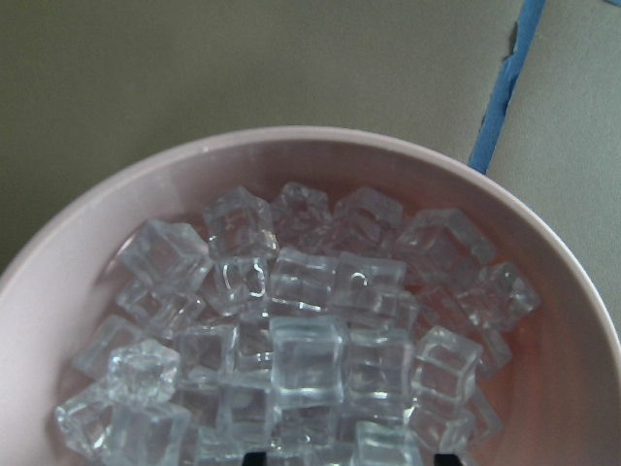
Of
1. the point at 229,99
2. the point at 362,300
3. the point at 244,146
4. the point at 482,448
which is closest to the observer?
the point at 244,146

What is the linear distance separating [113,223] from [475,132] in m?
0.17

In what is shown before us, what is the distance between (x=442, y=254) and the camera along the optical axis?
0.16m

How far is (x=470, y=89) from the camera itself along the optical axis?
21.7 centimetres

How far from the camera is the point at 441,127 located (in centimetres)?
21.8

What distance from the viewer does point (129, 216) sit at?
14.2 cm

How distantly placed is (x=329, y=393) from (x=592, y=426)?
0.286 feet

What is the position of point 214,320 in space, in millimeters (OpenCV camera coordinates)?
(-37, 34, 172)

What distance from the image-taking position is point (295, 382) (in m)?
0.16

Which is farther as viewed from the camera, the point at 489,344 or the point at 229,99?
the point at 229,99

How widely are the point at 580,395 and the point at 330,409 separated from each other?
0.279ft

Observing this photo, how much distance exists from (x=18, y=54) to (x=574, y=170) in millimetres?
272

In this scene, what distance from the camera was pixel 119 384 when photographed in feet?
0.53

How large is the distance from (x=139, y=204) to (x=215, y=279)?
46 millimetres

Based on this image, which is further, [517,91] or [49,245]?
[517,91]

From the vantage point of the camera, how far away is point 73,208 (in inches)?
4.58

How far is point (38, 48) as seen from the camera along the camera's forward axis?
20.5 cm

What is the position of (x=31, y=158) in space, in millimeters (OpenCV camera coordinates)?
(-132, -34, 211)

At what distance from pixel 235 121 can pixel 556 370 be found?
0.17 m

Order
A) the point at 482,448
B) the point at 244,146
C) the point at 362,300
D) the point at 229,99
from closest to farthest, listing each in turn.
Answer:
the point at 244,146
the point at 362,300
the point at 482,448
the point at 229,99

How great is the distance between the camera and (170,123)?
21.2 cm

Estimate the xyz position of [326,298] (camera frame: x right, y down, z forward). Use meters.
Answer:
(0.006, 0.025, 0.169)

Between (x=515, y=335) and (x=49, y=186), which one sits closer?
(x=515, y=335)
